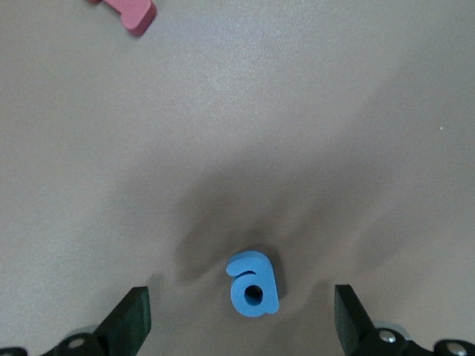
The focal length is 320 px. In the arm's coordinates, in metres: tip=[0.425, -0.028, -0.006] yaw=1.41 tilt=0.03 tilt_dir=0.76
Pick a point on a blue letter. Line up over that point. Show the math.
Blue letter: at (255, 285)
Where the gripper would land: (242, 290)
Gap right in the image ≈ 0.006 m
Gap up in the image ≈ 0.001 m
Image right, in the arm's axes = (cos(yaw), sin(yaw)) = (cos(1.41), sin(1.41)) = (0.160, 0.987)
Image up, in the arm's axes = (-sin(yaw), cos(yaw)) = (-0.987, 0.160)
Move = gap right · image right + gap up · image up = 0.006 · (0.160, 0.987) + 0.001 · (-0.987, 0.160) = (0.000, 0.006) m
New position = tip + move = (0.425, -0.028) + (0.000, 0.006) = (0.425, -0.022) m
Length of the move = √(0.000² + 0.006²) = 0.006 m
Lined up before the move (within 0.02 m)? 0.006 < 0.02, so yes
